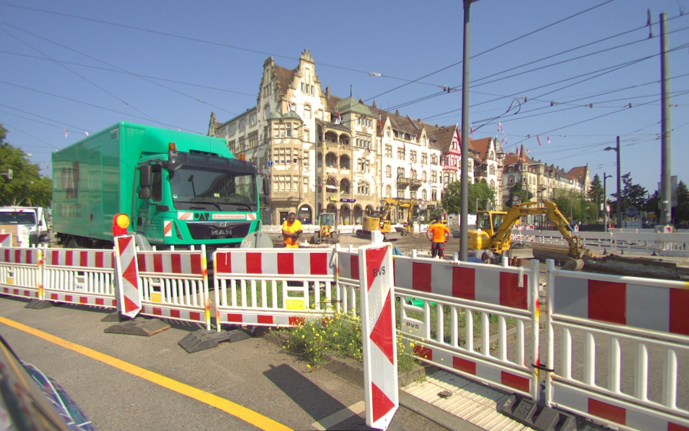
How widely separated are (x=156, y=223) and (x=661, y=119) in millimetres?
26866

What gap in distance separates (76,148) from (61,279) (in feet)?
11.5

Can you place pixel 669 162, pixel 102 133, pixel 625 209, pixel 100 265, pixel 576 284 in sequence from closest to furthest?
pixel 100 265 → pixel 102 133 → pixel 576 284 → pixel 669 162 → pixel 625 209

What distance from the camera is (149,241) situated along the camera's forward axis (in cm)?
679

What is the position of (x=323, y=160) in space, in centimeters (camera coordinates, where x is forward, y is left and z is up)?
(5084, 218, 740)

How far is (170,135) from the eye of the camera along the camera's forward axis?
748 centimetres

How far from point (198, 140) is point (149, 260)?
12.5 feet

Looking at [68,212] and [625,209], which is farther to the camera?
[625,209]

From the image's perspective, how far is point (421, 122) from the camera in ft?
10.8

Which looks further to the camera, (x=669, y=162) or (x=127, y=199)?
(x=669, y=162)

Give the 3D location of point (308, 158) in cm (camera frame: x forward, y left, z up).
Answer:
(5154, 443, 784)

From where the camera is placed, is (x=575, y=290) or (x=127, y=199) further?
(x=575, y=290)

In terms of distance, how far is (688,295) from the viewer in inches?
394

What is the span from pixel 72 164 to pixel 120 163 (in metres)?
3.89

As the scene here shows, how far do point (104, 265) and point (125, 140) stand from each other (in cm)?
297

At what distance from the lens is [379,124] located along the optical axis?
351cm

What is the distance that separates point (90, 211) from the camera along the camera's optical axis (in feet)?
28.9

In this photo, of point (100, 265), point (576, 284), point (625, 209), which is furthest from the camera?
point (625, 209)

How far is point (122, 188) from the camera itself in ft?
24.8

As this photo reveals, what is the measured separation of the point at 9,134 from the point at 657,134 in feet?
264

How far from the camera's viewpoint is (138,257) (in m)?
5.29

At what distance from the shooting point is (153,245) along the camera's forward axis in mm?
6731

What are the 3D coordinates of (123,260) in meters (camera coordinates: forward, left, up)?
(4.95, 2.98, -0.62)
